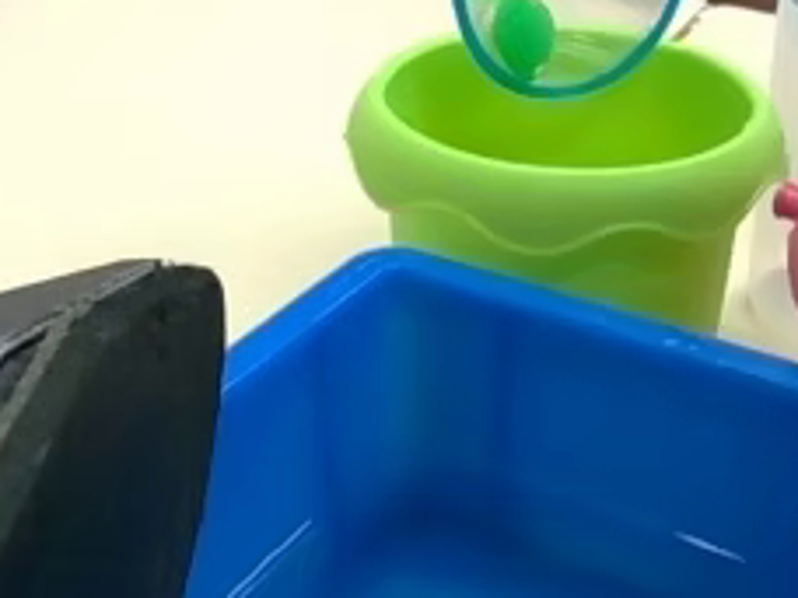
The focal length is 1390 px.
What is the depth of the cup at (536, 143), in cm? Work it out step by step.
Physical size ≈ 10.7 cm
Edges: (361, 93), (751, 206)
Size in the image = √((751 - 361)² + (206 - 93)²) = 406 px
Depth = focal length · physical size / size in the image = 1390 · 10.7 / 406 = 36.6 cm
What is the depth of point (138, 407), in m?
0.079
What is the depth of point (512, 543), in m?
0.327
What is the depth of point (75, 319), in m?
0.075
